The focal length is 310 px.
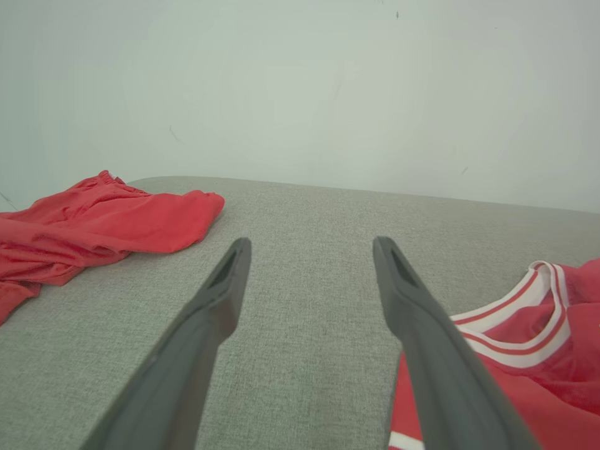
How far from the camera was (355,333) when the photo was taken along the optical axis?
222 mm

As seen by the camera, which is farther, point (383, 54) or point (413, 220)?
point (383, 54)

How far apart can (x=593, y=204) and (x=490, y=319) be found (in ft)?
2.024

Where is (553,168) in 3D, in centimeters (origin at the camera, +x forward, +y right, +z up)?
(58.3, 50.8, 11.4)

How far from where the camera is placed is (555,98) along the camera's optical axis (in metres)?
0.527

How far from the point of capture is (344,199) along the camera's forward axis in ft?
1.379

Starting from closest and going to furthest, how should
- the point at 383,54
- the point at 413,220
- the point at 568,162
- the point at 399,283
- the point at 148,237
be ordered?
the point at 399,283
the point at 148,237
the point at 413,220
the point at 383,54
the point at 568,162

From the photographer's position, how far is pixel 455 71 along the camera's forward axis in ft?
1.732

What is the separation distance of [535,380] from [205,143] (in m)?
0.622

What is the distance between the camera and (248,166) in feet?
2.106

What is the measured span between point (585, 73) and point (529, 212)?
1.024 feet

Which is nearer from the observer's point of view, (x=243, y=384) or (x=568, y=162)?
(x=243, y=384)

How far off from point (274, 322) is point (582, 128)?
0.687m

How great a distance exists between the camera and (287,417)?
17.3 cm

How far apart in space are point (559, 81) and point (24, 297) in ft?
2.626

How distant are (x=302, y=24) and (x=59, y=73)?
473 mm

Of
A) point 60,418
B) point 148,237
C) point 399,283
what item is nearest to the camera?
point 399,283

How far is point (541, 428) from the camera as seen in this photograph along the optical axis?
141mm

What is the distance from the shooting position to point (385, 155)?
607 millimetres

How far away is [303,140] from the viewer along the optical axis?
1.997 feet

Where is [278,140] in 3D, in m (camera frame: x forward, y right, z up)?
(0.612, -0.042, 0.168)

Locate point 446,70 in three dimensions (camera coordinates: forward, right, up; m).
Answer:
(0.529, 0.257, 0.272)
